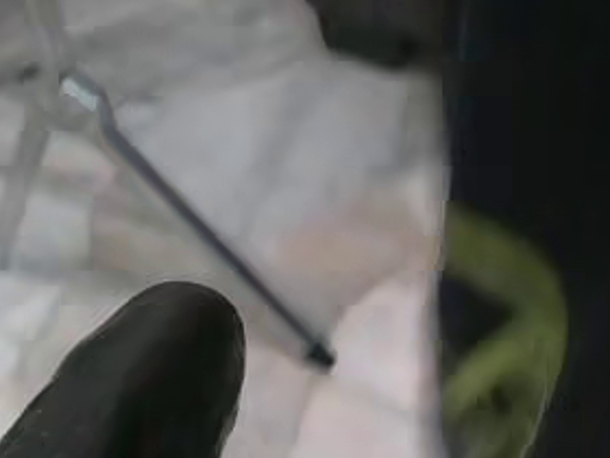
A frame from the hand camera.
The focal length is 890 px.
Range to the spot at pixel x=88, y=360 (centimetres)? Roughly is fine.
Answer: 8 centimetres from the camera.
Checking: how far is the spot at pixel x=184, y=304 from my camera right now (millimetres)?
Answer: Depth: 97 millimetres.
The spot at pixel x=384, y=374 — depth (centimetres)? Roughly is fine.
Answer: About 90 centimetres from the camera.
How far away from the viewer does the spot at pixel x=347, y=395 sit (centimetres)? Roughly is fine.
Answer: The spot at pixel x=347, y=395 sits about 89 centimetres away.
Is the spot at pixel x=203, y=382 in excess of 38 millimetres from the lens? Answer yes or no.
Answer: Yes.
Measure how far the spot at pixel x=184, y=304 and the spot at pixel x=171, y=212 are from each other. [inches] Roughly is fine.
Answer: approx 29 inches
